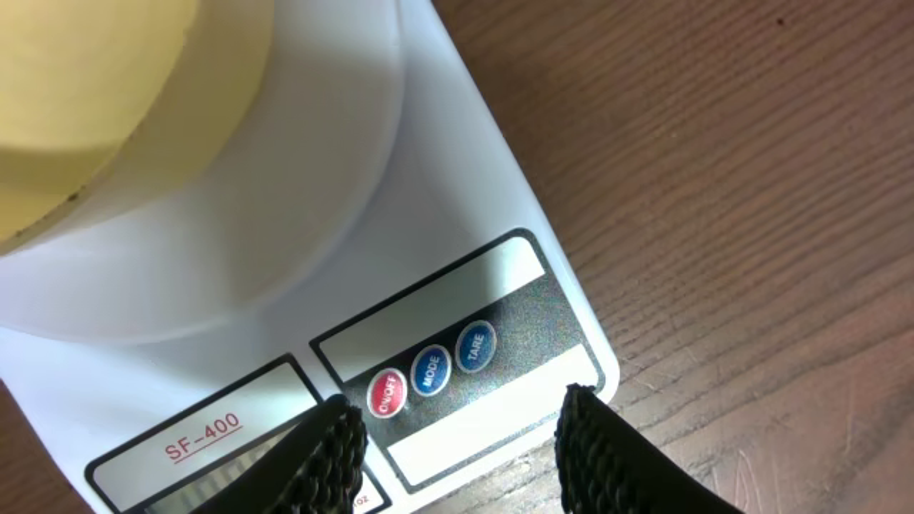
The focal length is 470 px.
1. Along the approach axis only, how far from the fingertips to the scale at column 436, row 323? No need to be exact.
4 centimetres
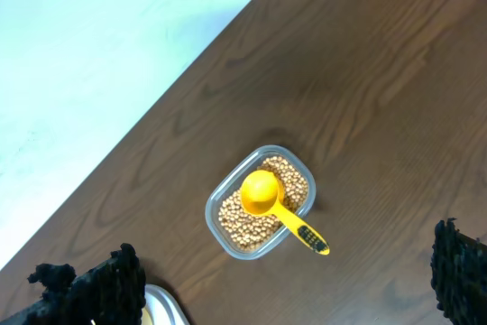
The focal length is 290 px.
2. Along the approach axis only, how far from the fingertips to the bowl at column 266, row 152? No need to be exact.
32 centimetres
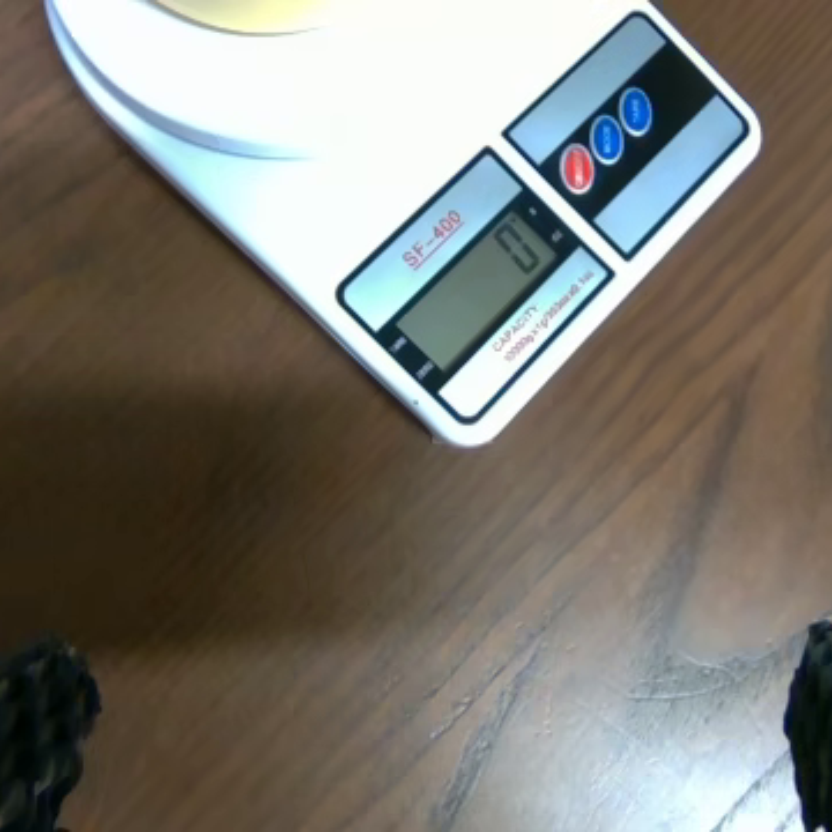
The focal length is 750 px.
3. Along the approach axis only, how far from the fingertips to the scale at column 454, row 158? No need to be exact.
17 centimetres
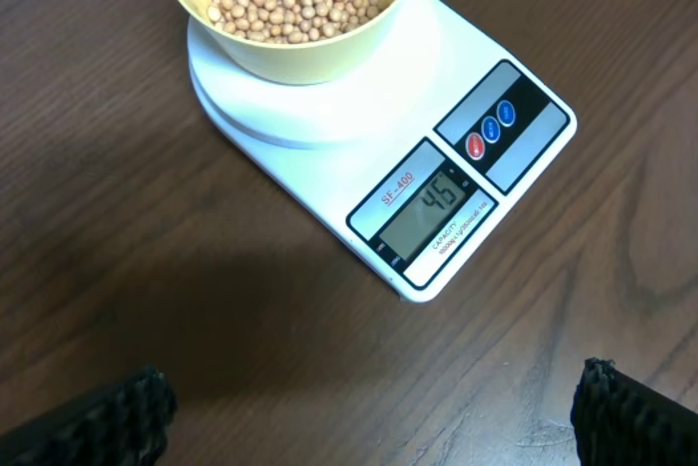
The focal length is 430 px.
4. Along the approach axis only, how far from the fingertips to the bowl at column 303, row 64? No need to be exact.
16 centimetres
